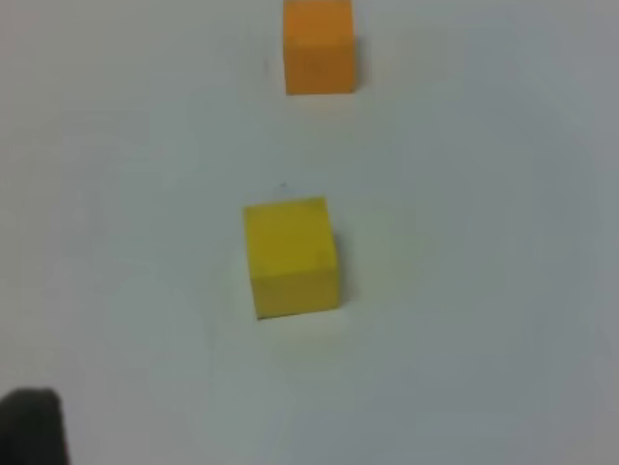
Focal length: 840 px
Operator: Which is nearer in depth, the yellow cube @ (293, 256) or the orange cube @ (317, 45)?
Robot: The yellow cube is closest.
Operator: Estimate the true distance between the orange cube @ (317, 45) and point (235, 118).
Robot: The distance is about 6.6 centimeters.
Operator: For this image, is the camera closer to point (374, 196) or not, when compared with point (329, 282)?
Robot: Nope
Operator: Give an estimate of the distance between point (374, 196) and the yellow cube @ (293, 256).
Robot: Roughly 9.0 centimeters in a straight line.
Operator: Let me know the depth of point (0, 127).
Robot: That's 48.8 centimeters.
Operator: Which of point (235, 118) and point (335, 383) is at the greater distance from the camera?
Robot: Point (235, 118) is deeper.
Operator: What is the Euclidean distance between point (329, 282) and point (560, 89)?
Robot: 21.3 centimeters or so.
